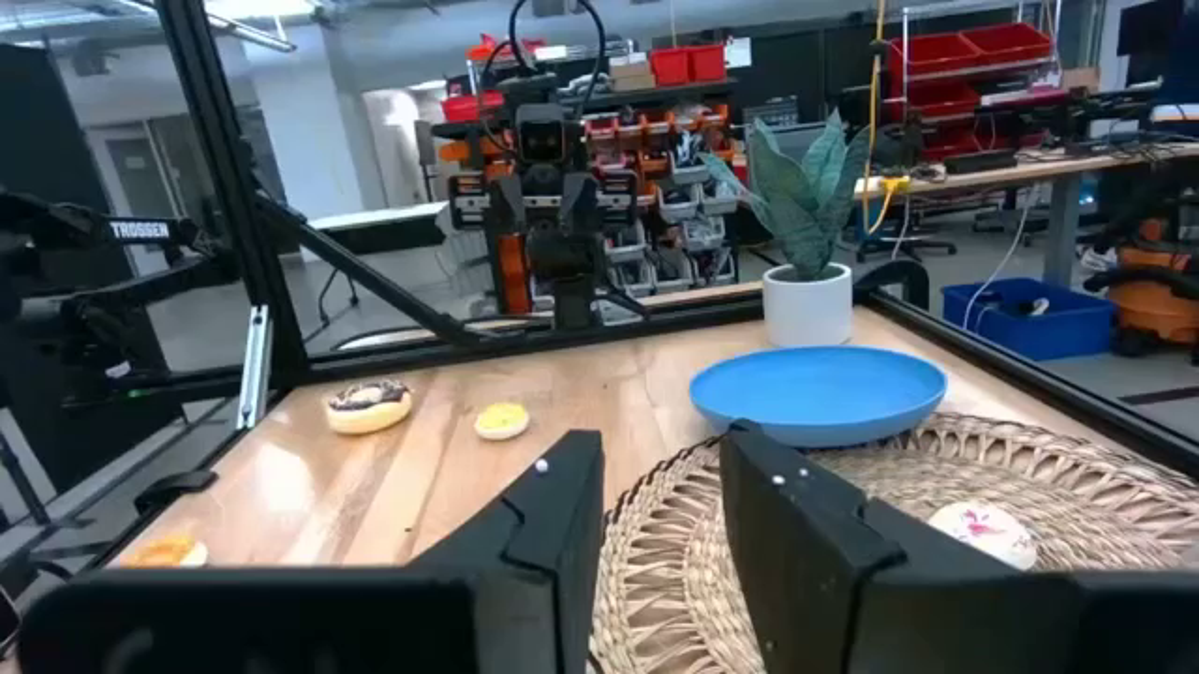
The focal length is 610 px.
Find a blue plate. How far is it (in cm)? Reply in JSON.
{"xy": [830, 395], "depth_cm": 51.1}
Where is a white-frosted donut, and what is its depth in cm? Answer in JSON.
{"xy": [371, 405], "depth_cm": 59.8}
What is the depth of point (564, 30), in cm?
446.2
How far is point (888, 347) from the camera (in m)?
0.631
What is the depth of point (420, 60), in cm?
466.6
